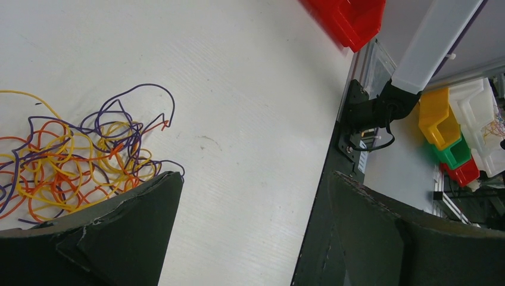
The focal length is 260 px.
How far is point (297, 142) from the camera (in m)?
0.465
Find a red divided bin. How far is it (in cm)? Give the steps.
Position in the image: (463, 175)
Edges: (449, 175), (478, 170)
Size in the image = sqrt((478 - 449)^2 + (175 - 170)^2) = 29 px
Physical size: about 10.4 cm
Depth = focal length * physical size / size in the image = 260 * 10.4 / 29 = 93.2 cm
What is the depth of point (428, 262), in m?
0.063
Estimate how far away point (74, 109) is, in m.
0.268
